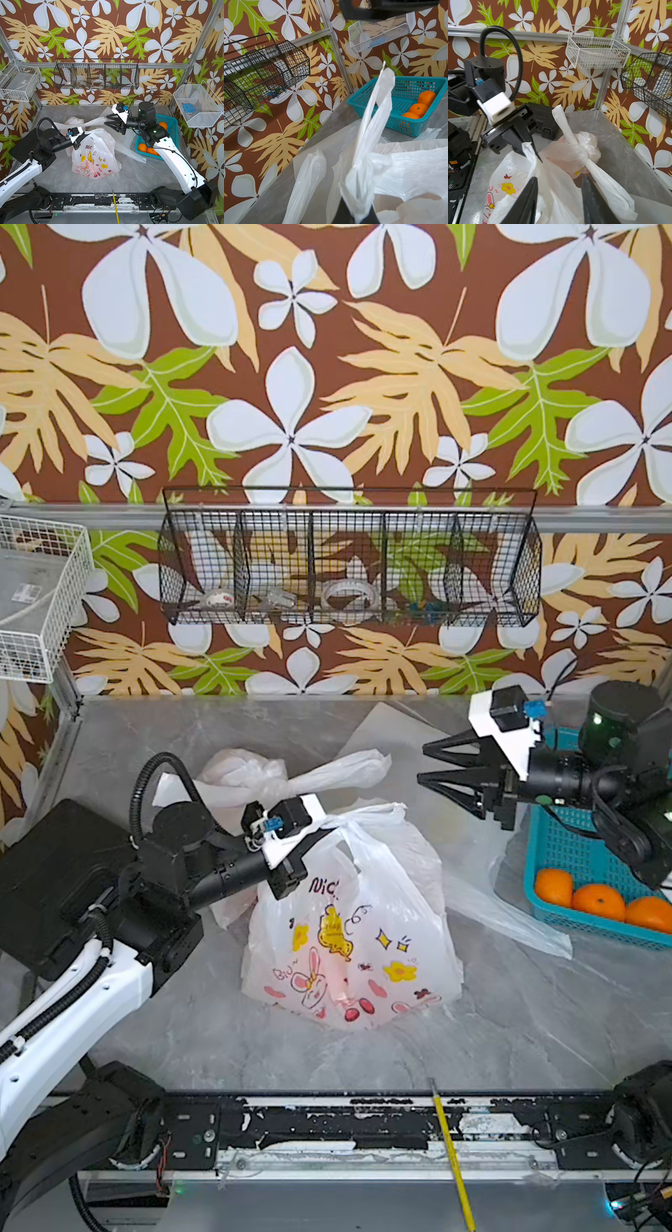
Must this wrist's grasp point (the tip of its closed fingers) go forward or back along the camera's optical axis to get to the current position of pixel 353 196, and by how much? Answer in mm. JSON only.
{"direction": "back", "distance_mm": 23}

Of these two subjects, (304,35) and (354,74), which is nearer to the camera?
(304,35)

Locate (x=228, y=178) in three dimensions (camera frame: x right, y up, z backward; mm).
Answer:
(-343, -203, -467)

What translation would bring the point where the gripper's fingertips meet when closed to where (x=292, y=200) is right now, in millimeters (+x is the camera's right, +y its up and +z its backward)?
(-94, -106, -157)

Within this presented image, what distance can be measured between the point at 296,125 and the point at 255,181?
247mm

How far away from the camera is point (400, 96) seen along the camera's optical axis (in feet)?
1.955

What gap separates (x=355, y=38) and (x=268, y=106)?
491mm

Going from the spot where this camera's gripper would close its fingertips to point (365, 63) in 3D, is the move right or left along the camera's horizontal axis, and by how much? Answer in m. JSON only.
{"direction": "right", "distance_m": 0.169}

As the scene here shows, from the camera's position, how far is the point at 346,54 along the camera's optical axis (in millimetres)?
794

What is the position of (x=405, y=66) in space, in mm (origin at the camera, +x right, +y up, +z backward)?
(373, 229, -623)

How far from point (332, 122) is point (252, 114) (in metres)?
0.341

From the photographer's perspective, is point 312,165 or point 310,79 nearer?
point 312,165

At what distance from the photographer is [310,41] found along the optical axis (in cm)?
67.6

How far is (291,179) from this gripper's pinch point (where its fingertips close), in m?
0.483

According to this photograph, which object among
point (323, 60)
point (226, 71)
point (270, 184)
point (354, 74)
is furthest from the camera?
point (354, 74)

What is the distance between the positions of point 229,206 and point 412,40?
92.9 cm

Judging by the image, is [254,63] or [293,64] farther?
[293,64]

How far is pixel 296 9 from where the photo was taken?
2.015 ft

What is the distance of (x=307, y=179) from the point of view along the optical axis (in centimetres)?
27.8

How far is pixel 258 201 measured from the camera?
0.489 m

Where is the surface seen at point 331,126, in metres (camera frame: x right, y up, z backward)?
(-0.017, -0.068, -0.671)

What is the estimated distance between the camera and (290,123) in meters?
0.616

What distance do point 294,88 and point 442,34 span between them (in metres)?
0.687

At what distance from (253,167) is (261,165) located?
0.075 feet

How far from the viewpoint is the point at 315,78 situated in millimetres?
710

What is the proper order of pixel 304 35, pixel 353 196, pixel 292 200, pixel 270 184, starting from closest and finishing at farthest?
pixel 353 196, pixel 292 200, pixel 270 184, pixel 304 35

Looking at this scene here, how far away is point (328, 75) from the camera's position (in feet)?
2.573
